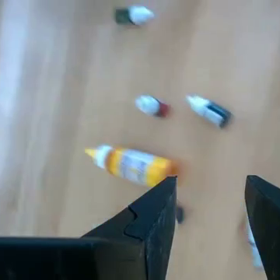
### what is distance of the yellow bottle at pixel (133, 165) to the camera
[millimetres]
About 276 millimetres

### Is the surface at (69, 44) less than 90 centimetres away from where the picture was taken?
Yep

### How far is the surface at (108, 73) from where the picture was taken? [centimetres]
About 34.3 centimetres

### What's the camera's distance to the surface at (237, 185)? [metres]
About 0.250 metres

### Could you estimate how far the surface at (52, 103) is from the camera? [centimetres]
About 39.0 centimetres

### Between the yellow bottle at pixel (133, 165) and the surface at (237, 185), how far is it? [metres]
About 0.113 metres

